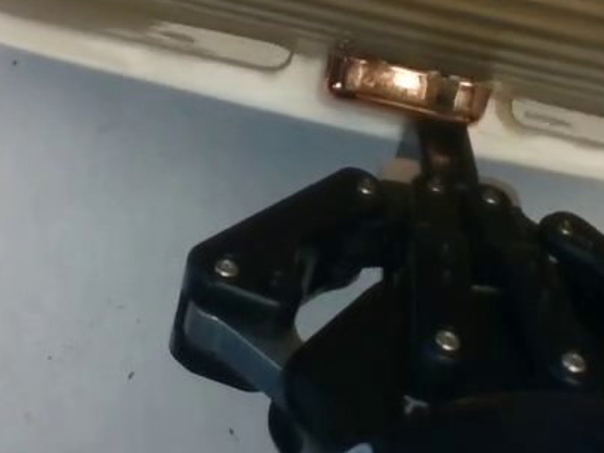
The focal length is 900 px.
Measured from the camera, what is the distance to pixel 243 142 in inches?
16.26

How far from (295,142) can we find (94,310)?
0.127 metres

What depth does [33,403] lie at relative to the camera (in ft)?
1.466

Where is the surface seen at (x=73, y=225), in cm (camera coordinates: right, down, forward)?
(-10.7, 0.0, 42.5)

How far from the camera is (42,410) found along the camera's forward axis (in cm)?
44.7

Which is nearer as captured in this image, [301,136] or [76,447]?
[301,136]

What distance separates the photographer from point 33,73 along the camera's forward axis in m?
0.409

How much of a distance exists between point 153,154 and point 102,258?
0.056 meters

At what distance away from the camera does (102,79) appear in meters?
0.408

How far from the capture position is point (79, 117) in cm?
41.3

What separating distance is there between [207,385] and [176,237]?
7.7 cm

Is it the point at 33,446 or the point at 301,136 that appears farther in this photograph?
the point at 33,446

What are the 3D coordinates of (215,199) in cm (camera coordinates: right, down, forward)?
(-4.0, -1.3, 42.0)

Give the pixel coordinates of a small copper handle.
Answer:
(409, 83)

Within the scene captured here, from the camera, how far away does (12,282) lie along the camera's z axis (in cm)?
43.2

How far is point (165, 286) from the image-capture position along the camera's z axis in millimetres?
431

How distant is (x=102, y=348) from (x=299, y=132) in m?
0.143
